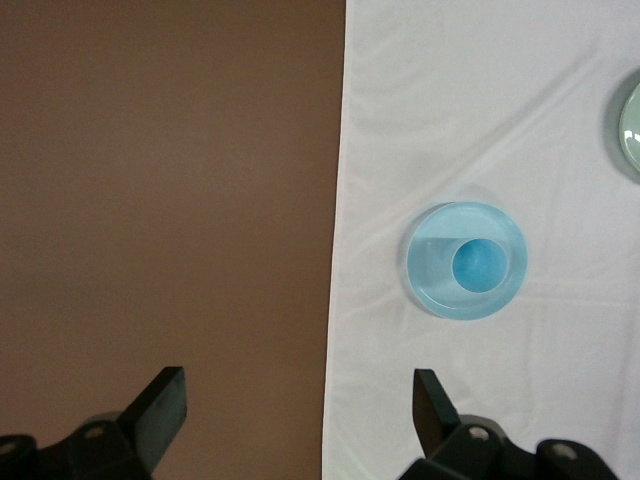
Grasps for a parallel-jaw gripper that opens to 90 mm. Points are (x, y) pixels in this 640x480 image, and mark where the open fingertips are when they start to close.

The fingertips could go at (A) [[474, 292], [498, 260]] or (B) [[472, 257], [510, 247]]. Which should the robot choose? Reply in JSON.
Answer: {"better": "B", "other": "finger_hits_object"}

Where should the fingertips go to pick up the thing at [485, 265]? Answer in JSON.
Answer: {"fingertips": [[457, 288], [485, 235]]}

